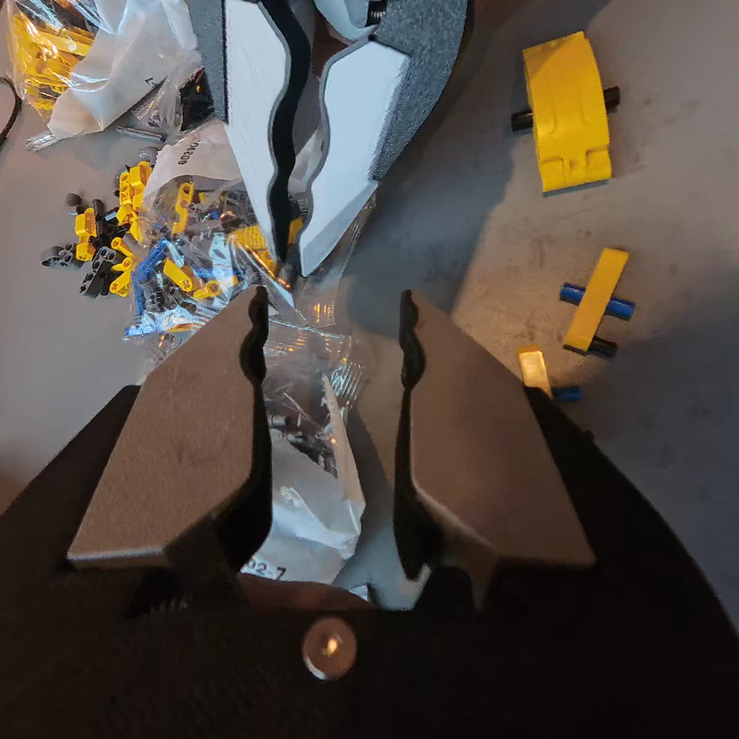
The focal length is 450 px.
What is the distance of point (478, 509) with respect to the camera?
7.2 cm

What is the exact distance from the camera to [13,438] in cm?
25.0

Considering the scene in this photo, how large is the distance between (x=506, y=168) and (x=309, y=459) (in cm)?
14.7

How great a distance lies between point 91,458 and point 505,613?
0.228ft

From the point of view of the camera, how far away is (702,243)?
0.166 m

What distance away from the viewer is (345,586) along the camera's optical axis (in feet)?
0.587

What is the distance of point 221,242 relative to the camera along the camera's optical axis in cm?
20.7

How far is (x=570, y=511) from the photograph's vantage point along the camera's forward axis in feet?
0.240

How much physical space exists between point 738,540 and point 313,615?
0.151 meters

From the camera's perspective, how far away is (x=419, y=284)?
19.5 centimetres

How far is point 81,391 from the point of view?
0.242 meters

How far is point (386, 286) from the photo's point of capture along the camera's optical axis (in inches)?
7.86

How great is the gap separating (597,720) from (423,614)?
0.019 meters

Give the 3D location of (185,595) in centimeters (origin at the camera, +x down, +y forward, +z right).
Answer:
(3.2, 6.6, -2.7)

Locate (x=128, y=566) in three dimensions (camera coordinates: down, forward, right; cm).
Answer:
(2.7, 6.2, -3.3)

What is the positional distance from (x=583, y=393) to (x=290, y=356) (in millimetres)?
114

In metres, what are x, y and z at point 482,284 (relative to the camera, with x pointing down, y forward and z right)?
(-0.036, 0.187, 0.046)
